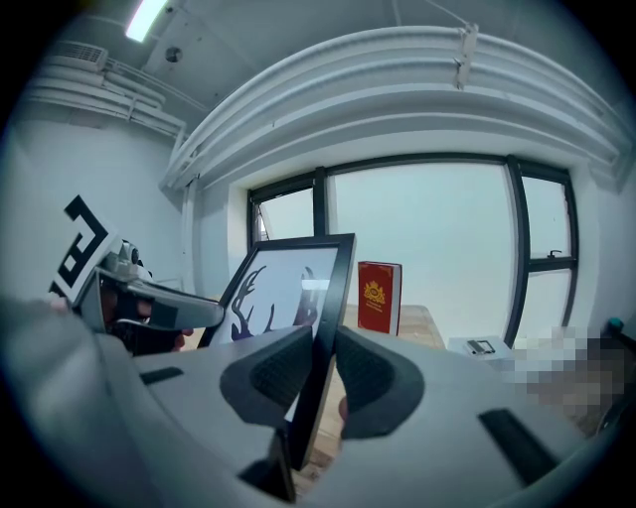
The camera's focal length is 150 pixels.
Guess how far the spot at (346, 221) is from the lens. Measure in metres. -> Approximately 1.233 m.
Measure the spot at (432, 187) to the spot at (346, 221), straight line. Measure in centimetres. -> Roughly 74.4 cm in a straight line.
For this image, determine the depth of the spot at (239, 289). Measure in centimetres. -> Roughly 15.4 cm from the viewpoint.
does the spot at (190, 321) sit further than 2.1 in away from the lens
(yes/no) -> Yes
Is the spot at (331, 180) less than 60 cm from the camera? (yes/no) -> No
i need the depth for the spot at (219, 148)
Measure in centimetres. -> The spot at (219, 148) sits about 97.5 cm away.
